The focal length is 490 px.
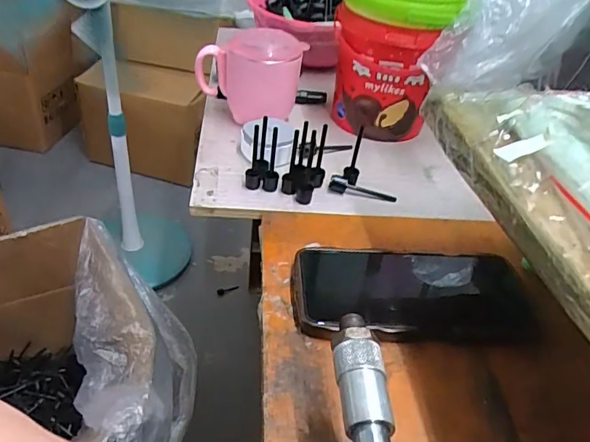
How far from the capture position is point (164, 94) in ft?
4.972

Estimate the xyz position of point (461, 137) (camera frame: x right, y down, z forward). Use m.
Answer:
(0.098, -0.050, 0.299)

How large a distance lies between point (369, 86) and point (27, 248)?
0.588 meters

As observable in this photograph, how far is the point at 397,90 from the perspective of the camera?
1.670 ft

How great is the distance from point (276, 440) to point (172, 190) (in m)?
1.423

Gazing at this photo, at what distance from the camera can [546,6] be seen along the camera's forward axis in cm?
45.4

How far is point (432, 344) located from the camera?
33.3 centimetres

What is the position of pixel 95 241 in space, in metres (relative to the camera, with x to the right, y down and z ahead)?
(-0.317, 0.033, 0.761)

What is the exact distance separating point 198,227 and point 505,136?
1.304 metres

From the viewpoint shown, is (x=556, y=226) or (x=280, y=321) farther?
(x=280, y=321)

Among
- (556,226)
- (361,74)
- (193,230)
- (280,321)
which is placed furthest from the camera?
(193,230)

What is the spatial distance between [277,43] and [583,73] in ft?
0.871

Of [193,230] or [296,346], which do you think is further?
[193,230]

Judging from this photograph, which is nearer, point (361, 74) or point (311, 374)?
point (311, 374)

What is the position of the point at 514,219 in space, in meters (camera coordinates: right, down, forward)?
(0.105, -0.001, 0.244)

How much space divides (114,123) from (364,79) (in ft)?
2.505

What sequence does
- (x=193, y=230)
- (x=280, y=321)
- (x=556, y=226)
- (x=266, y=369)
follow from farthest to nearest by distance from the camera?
1. (x=193, y=230)
2. (x=280, y=321)
3. (x=266, y=369)
4. (x=556, y=226)

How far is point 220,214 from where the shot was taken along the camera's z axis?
434 mm

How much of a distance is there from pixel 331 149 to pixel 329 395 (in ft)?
0.949

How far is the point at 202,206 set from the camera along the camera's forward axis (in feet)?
1.416

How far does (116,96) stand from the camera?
1028mm

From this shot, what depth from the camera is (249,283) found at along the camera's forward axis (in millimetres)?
1277

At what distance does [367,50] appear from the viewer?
0.493 m
